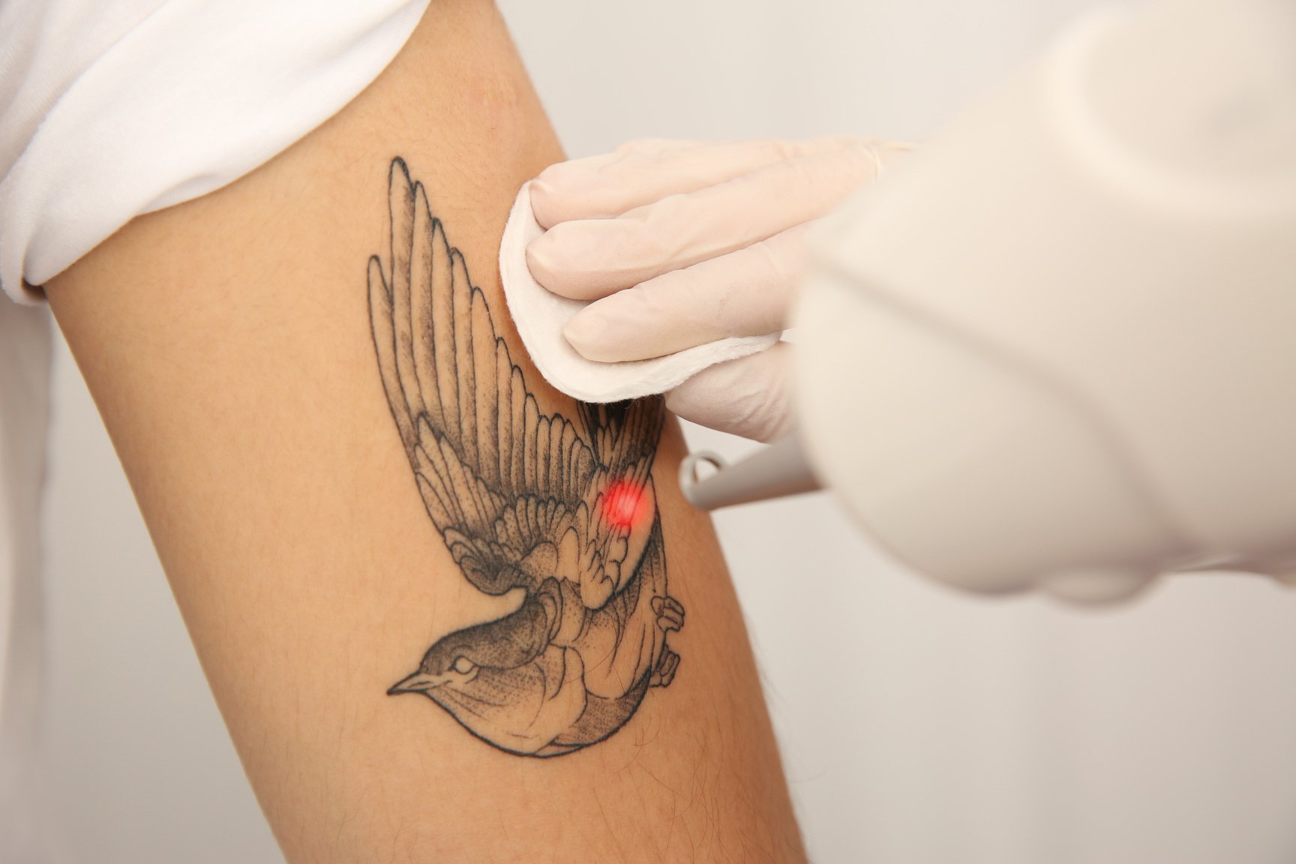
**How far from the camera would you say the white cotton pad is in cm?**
approx. 25.8 centimeters

